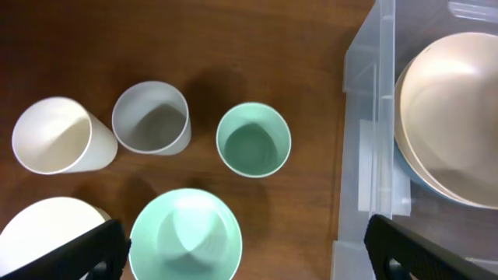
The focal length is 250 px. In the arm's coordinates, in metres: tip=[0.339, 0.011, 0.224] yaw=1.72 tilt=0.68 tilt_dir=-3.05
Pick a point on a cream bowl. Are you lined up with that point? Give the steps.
Cream bowl: pixel (450, 117)
Spot straight below the gripper: (240, 207)
Error right in the picture ≈ 0.281 m
Error up in the picture ≈ 0.120 m
Picture right, in the arm's axes = (cos(yaw), sin(yaw)) = (cos(1.72), sin(1.72)) = (-0.149, 0.989)
Picture up, in the arm's axes = (-sin(yaw), cos(yaw)) = (-0.989, -0.149)
Move = error right * picture right + error up * picture up = 0.281 * (-0.149, 0.989) + 0.120 * (-0.989, -0.149) = (-0.161, 0.260) m
New position = tip + move = (0.339, 0.011) + (-0.161, 0.260) = (0.178, 0.271) m
Length of the move = sqrt((-0.161)^2 + 0.260^2) = 0.306 m
Lined up (within 0.02 m)? 0.306 >= 0.02, so no
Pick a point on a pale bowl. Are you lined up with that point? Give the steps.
Pale bowl: pixel (43, 232)
Spot straight below the gripper: (240, 207)
Error right in the picture ≈ -0.229 m
Error up in the picture ≈ -0.030 m
Picture right, in the arm's axes = (cos(yaw), sin(yaw)) = (cos(1.72), sin(1.72)) = (-0.149, 0.989)
Picture up, in the arm's axes = (-sin(yaw), cos(yaw)) = (-0.989, -0.149)
Move = error right * picture right + error up * picture up = -0.229 * (-0.149, 0.989) + (-0.030) * (-0.989, -0.149) = (0.064, -0.222) m
New position = tip + move = (0.339, 0.011) + (0.064, -0.222) = (0.403, -0.211) m
Length of the move = sqrt(0.064^2 + (-0.222)^2) = 0.231 m
Lined up (within 0.02 m)? 0.231 >= 0.02, so no
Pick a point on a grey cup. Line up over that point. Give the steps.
Grey cup: pixel (152, 117)
Spot straight below the gripper: (240, 207)
Error right in the picture ≈ -0.116 m
Error up in the picture ≈ 0.111 m
Picture right, in the arm's axes = (cos(yaw), sin(yaw)) = (cos(1.72), sin(1.72)) = (-0.149, 0.989)
Picture up, in the arm's axes = (-sin(yaw), cos(yaw)) = (-0.989, -0.149)
Move = error right * picture right + error up * picture up = -0.116 * (-0.149, 0.989) + 0.111 * (-0.989, -0.149) = (-0.092, -0.131) m
New position = tip + move = (0.339, 0.011) + (-0.092, -0.131) = (0.247, -0.120) m
Length of the move = sqrt((-0.092)^2 + (-0.131)^2) = 0.160 m
Lined up to begin with (within 0.02 m)? 0.160 >= 0.02, so no
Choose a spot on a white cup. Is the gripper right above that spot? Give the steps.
White cup: pixel (59, 136)
Spot straight below the gripper: (240, 207)
Error right in the picture ≈ -0.210 m
Error up in the picture ≈ 0.078 m
Picture right, in the arm's axes = (cos(yaw), sin(yaw)) = (cos(1.72), sin(1.72)) = (-0.149, 0.989)
Picture up, in the arm's axes = (-sin(yaw), cos(yaw)) = (-0.989, -0.149)
Move = error right * picture right + error up * picture up = -0.210 * (-0.149, 0.989) + 0.078 * (-0.989, -0.149) = (-0.046, -0.219) m
New position = tip + move = (0.339, 0.011) + (-0.046, -0.219) = (0.293, -0.208) m
Length of the move = sqrt((-0.046)^2 + (-0.219)^2) = 0.224 m
Lined up (within 0.02 m)? 0.224 >= 0.02, so no
